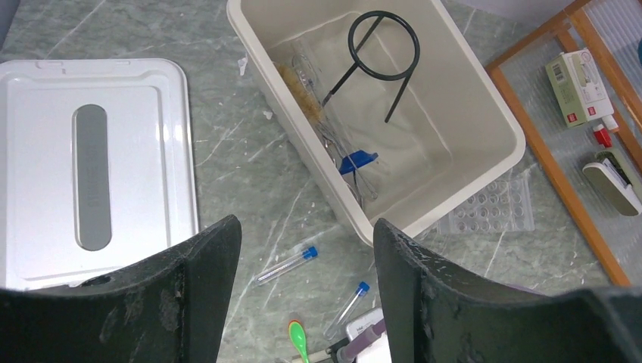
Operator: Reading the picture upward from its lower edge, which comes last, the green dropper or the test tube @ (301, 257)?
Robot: The test tube.
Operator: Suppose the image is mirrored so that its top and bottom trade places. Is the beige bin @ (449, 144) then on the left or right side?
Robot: Right.
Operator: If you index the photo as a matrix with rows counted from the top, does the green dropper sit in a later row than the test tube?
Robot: Yes.
